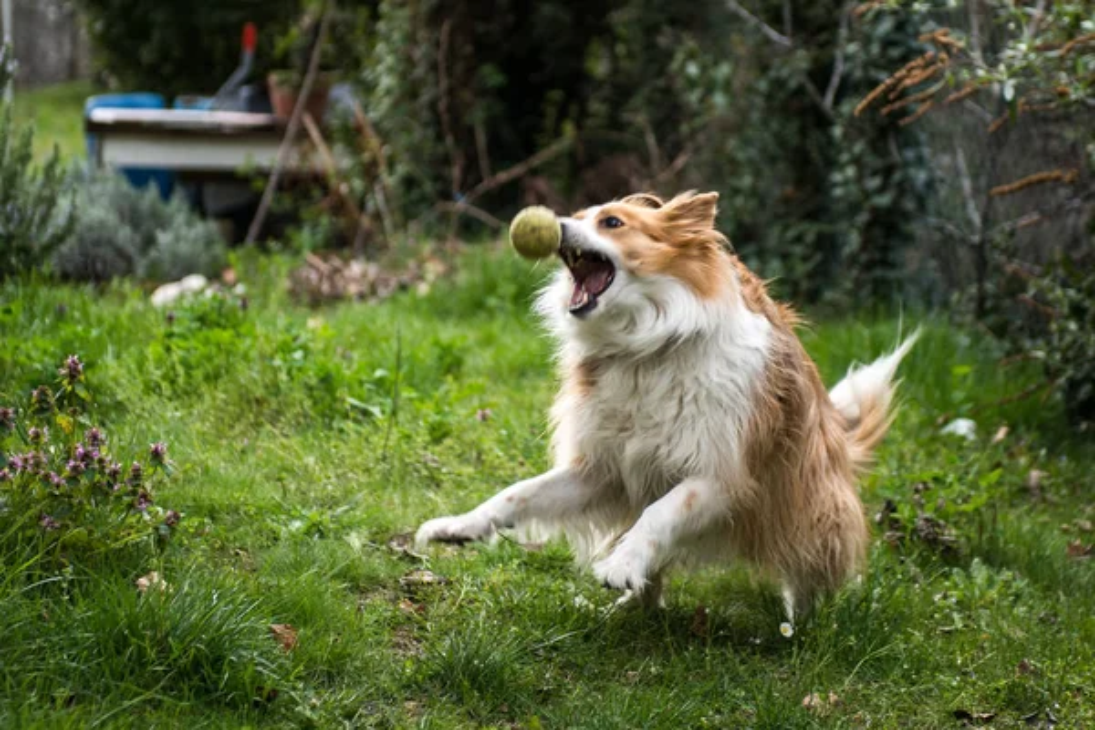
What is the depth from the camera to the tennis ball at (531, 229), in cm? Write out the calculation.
Edge pixels: (535, 205), (535, 260)
Actual span parallel to the image plane: about 16.2 cm
Span in the image = 260 - 205 = 55 px
Focal length: about 1300 px
Depth = focal length * actual span / span in the image = 1300 * 16.2 / 55 = 382.9 cm
